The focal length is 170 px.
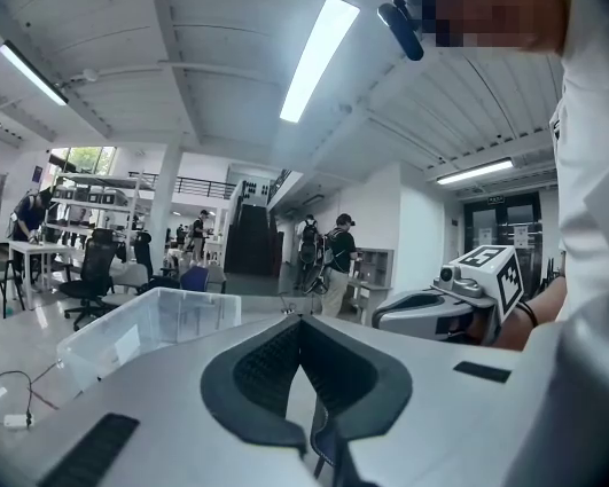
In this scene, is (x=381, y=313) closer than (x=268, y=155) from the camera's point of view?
Yes

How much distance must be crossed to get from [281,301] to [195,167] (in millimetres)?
6272

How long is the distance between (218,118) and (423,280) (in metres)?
4.17

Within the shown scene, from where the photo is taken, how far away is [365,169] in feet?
10.05

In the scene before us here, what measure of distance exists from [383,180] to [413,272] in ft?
5.45

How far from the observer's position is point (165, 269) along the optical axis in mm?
2273

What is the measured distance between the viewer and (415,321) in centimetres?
15.0

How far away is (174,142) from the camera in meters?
2.13

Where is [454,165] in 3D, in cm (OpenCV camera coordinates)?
(241.8, -118.9, 212.8)

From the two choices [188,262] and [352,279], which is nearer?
[352,279]

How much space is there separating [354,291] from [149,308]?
274.1 centimetres

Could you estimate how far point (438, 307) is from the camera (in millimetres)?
156

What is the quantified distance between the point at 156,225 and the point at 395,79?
3.43 metres

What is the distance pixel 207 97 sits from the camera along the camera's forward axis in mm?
1499

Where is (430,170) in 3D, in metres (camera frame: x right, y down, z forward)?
(2.331, -1.300, 2.638)

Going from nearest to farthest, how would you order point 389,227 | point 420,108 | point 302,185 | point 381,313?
point 381,313 → point 420,108 → point 389,227 → point 302,185

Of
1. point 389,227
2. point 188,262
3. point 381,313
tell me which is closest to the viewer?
point 381,313

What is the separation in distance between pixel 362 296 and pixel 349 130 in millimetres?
2338

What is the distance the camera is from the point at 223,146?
2416 millimetres

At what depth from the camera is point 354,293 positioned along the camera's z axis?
2.81 meters

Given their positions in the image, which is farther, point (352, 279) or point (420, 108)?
point (352, 279)

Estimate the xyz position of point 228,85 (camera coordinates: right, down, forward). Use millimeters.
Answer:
(-814, -1713, 1351)

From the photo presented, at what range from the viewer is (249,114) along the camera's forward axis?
1854 millimetres
